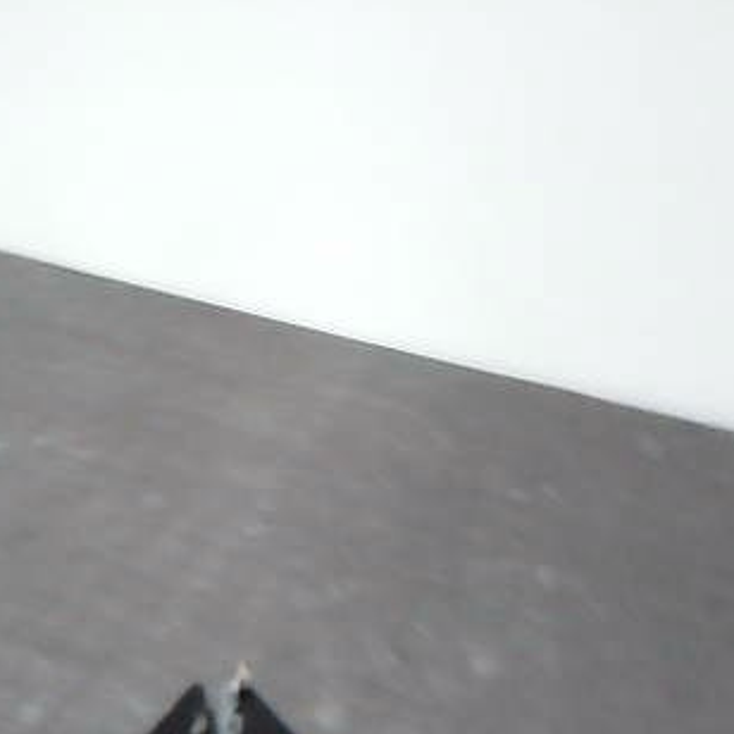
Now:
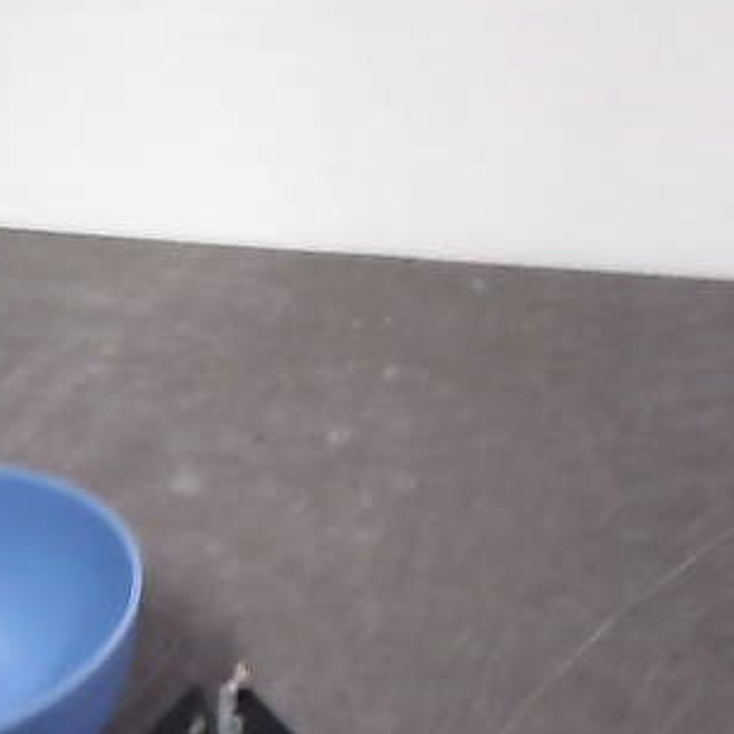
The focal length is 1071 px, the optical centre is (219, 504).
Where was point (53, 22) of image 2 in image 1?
[246, 112]
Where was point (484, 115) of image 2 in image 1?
[689, 271]
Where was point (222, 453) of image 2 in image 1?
[371, 676]
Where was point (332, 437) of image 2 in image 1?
[481, 667]
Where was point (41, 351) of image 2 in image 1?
[201, 494]
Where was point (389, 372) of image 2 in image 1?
[546, 575]
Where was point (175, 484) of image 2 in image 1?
[322, 717]
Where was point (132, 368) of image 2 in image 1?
[288, 532]
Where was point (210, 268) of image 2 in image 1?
[375, 383]
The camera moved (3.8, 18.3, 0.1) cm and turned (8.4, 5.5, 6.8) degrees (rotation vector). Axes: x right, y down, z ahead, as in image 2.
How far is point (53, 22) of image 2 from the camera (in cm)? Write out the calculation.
Same point in image 1: (246, 112)
Lens distortion: small
Corrected for the turn = (246, 112) rotated by (-8.4, -5.5, -6.8) degrees = (108, 286)
Disparity in y = 286 - 22 = 264 px
Pixels from centre = 286 - 504 = -218 px
Depth = (focal length × move down - pixels from centre × move ahead) / disparity = (1071 × 18.3 - (-218) × 0.1) / 264 = (19599.3 - (-21.8)) / 264 = 19621.1 / 264 = 74.3 cm
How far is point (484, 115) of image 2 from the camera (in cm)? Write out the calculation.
Same point in image 1: (689, 271)
Lens distortion: small
Corrected for the turn = (689, 271) rotated by (-8.4, -5.5, -6.8) degrees = (542, 392)
Disparity in y = 392 - 115 = 277 px
Pixels from centre = 392 - 504 = -112 px
Depth = (focal length × move down - pixels from centre × move ahead) / disparity = (1071 × 18.3 - (-112) × 0.1) / 277 = (19599.3 - (-11.2)) / 277 = 19610.5 / 277 = 70.8 cm
